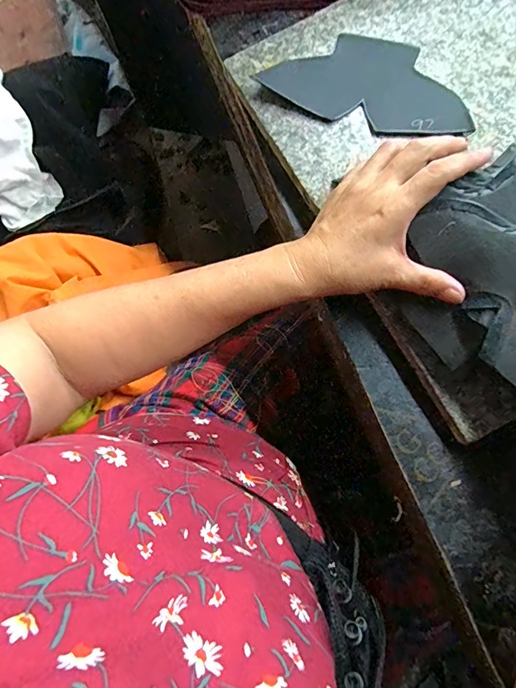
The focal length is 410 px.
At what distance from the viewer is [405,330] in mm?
329

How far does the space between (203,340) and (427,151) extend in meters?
0.22

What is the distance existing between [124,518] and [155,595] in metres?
0.04

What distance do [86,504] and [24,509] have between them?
0.106 feet

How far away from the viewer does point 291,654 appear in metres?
0.23

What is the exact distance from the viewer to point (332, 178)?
0.36 m

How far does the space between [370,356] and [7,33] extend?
848 millimetres

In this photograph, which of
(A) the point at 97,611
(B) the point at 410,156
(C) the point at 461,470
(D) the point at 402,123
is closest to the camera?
(A) the point at 97,611

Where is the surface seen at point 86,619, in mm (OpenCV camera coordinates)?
(-73, 117, 172)

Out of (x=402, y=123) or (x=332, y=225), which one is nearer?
(x=332, y=225)

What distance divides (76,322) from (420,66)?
0.38 m

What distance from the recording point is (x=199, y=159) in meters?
0.76

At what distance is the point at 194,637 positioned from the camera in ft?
0.69

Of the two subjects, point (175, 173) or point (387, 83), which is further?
point (175, 173)

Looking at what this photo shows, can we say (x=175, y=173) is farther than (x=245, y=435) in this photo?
Yes

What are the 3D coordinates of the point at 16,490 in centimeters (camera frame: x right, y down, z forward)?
(-11.7, 7.1, 19.8)

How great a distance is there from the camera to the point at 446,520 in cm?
31.8

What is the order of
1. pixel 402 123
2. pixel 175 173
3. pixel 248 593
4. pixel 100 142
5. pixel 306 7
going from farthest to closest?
pixel 175 173 → pixel 100 142 → pixel 306 7 → pixel 402 123 → pixel 248 593

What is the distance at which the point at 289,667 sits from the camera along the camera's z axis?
222mm

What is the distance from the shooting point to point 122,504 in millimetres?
236

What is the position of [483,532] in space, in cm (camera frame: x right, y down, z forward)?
(17.6, 14.7, 31.7)

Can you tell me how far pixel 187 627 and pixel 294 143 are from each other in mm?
370

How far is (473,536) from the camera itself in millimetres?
316
